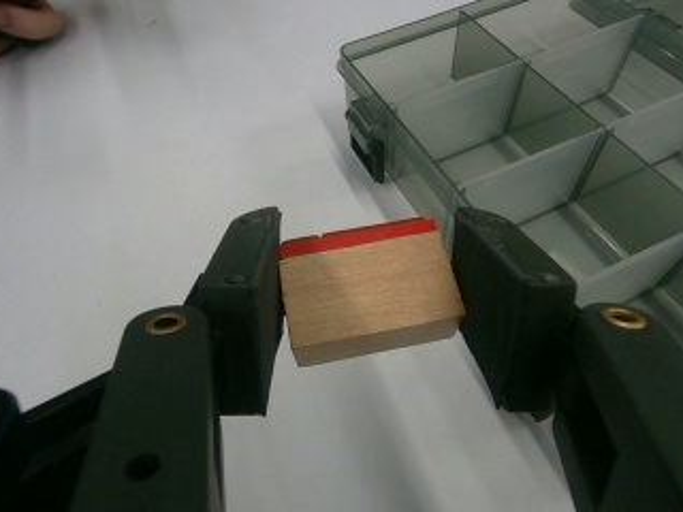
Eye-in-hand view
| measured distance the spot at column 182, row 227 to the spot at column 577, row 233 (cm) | 17.2 |
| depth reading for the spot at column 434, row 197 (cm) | 17.4 |
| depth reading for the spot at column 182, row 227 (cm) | 21.2 |
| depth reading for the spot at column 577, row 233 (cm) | 19.3 |
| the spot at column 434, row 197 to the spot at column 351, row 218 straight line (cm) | 4.5 |
